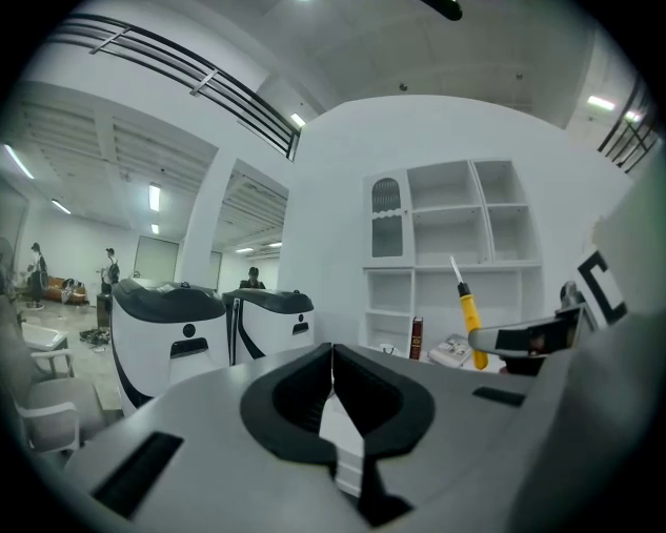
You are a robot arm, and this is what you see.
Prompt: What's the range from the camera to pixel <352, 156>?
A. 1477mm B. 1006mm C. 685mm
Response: A.

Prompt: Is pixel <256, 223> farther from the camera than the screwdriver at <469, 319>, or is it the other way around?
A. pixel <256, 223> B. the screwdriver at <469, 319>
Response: A.

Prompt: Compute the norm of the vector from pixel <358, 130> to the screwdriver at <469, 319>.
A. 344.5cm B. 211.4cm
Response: B.

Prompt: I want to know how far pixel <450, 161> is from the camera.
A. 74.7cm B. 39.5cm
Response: A.

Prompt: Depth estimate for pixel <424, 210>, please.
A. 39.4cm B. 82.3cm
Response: B.

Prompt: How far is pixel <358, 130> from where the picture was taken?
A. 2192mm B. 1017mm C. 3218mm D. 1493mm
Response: D.

